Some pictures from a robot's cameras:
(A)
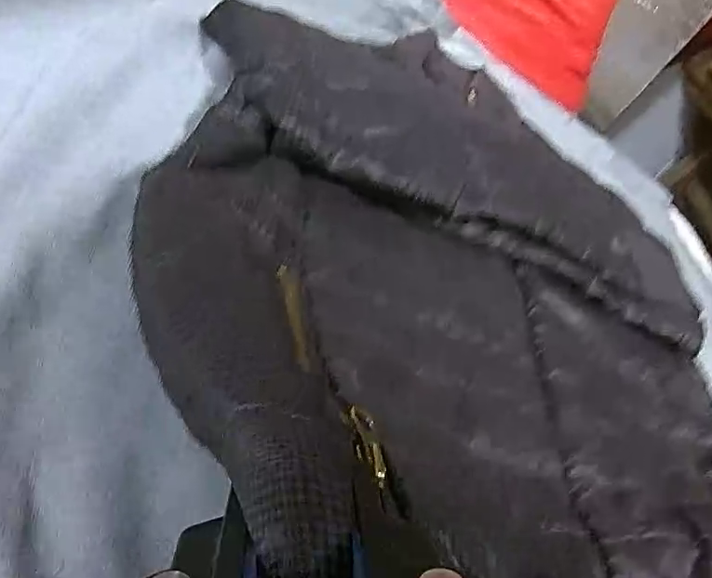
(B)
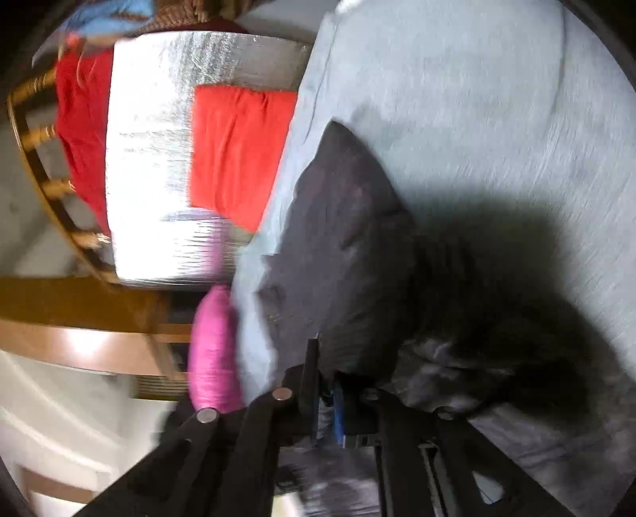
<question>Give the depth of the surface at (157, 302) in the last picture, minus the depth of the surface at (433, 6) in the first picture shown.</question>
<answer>19.1 centimetres</answer>
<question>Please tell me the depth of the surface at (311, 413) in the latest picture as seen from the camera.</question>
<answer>7.5 centimetres</answer>
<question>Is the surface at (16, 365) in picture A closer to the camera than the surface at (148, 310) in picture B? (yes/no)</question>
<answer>yes</answer>
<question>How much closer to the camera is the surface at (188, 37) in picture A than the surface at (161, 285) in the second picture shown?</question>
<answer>48.5 centimetres</answer>
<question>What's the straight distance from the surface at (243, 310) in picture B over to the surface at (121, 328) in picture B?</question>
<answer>70.7 centimetres</answer>
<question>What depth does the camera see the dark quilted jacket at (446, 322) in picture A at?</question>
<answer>31.2 centimetres</answer>
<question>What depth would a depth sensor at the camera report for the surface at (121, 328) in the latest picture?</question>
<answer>74.6 centimetres</answer>
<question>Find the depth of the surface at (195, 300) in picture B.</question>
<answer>96.8 centimetres</answer>
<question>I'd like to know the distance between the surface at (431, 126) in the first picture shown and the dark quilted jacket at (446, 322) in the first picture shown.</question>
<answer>16.0 centimetres</answer>
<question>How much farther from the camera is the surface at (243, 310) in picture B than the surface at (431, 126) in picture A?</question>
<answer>12.3 centimetres</answer>
